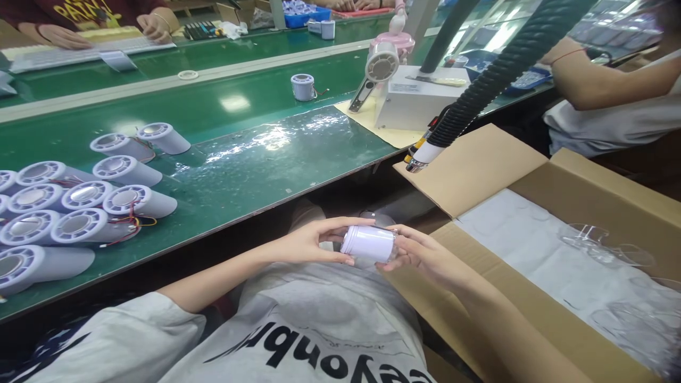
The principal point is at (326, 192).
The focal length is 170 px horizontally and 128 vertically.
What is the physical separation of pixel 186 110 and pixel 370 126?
1.406 ft

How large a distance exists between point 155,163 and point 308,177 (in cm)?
31.2

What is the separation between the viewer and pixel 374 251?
0.667 ft

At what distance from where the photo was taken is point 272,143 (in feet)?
1.185

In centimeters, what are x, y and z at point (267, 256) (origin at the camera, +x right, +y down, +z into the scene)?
(-7.5, 10.8, 21.2)

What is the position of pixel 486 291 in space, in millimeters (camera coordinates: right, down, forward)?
(172, 142, 179)

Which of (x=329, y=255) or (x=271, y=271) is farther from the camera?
(x=271, y=271)

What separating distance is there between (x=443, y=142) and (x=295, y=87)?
428 mm

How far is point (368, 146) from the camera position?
1.193ft

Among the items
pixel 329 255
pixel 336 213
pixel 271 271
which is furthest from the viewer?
pixel 336 213

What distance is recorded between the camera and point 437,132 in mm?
192

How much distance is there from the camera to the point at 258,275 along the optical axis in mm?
372

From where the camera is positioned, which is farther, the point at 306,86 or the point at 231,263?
the point at 306,86

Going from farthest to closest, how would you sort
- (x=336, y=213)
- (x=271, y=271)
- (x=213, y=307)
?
(x=336, y=213), (x=213, y=307), (x=271, y=271)

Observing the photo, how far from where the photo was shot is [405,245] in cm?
19.6

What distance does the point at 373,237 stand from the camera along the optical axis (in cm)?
20.5

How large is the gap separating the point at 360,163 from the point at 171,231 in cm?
36.3

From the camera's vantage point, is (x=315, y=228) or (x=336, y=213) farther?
(x=336, y=213)

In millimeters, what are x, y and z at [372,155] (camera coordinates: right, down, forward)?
(98, -102, 353)

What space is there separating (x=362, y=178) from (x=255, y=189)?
0.803 metres

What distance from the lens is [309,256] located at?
0.677 ft

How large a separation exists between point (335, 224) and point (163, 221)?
0.287 meters

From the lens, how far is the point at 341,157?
34.7 cm
